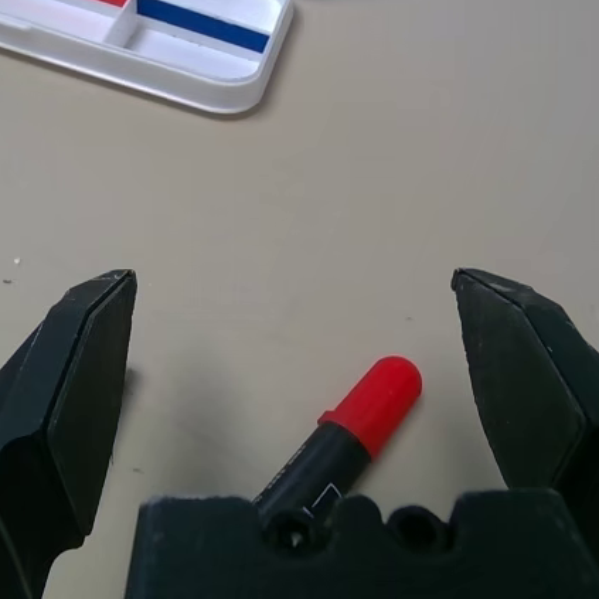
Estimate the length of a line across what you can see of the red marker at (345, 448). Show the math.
True size ≈ 1.6 cm
Opposite edges: (317, 425), (365, 465)
Size in the image = sqrt((365 - 317)^2 + (465 - 425)^2) = 62 px
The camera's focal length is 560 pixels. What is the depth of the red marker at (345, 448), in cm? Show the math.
Distance from the camera = focal length * true size / size in the image = 560 * 1.6 / 62 = 14.5 cm
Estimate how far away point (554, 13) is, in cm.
28.0
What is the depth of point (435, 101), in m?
0.238
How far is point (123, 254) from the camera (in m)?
0.185
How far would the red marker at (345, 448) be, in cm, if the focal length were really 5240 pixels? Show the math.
Distance from the camera = focal length * true size / size in the image = 5240 * 1.6 / 62 = 135.2 cm
